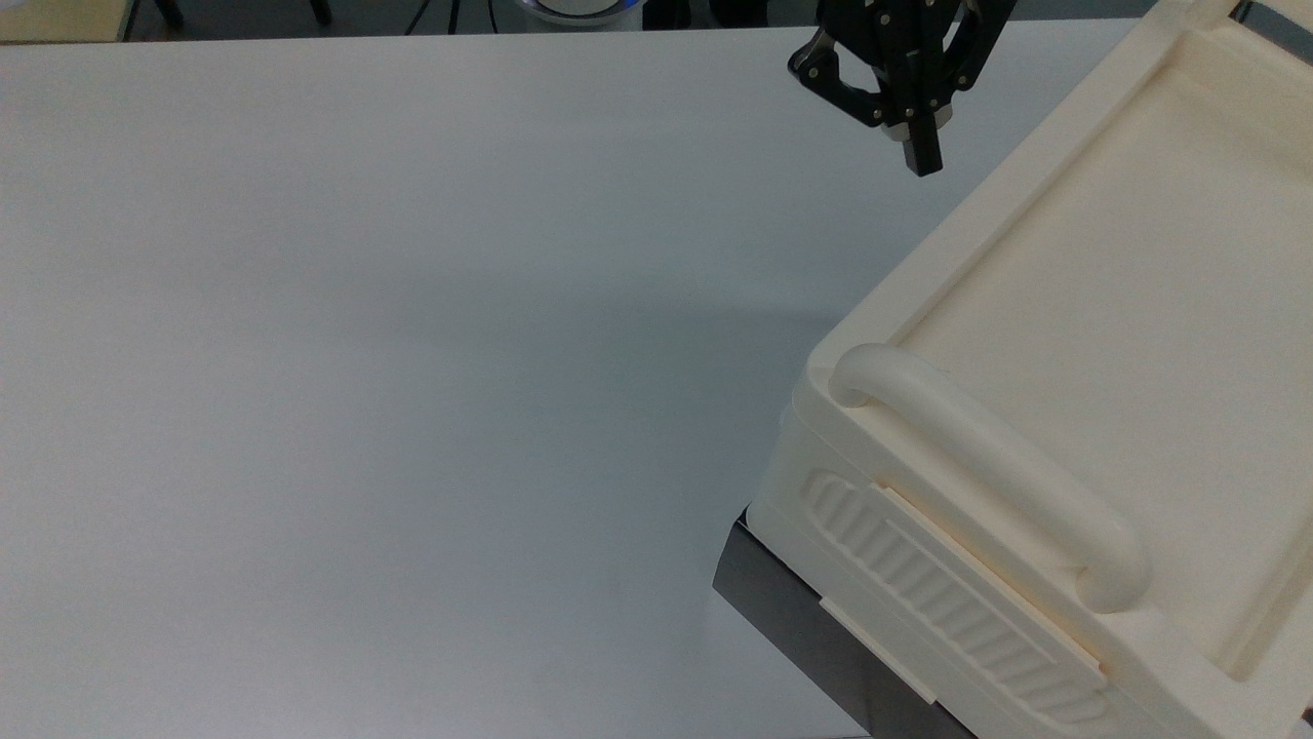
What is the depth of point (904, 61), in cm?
49.9
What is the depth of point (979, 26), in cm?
50.0
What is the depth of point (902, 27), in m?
0.494
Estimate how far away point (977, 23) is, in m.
0.502
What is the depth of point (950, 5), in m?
0.491
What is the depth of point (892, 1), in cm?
48.6
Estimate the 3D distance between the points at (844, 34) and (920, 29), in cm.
4.1
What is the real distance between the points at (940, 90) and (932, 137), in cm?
2.7
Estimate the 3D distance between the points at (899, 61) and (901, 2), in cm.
3.0
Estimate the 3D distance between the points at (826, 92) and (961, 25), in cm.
8.9
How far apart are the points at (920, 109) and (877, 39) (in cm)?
5.9
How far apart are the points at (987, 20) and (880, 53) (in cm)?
6.2
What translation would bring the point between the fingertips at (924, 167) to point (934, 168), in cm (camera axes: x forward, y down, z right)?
-1.1, 0.3, 0.3
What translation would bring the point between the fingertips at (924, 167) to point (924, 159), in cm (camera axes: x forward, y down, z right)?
-1.5, -0.2, -0.4
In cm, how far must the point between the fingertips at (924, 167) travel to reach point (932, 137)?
2.6
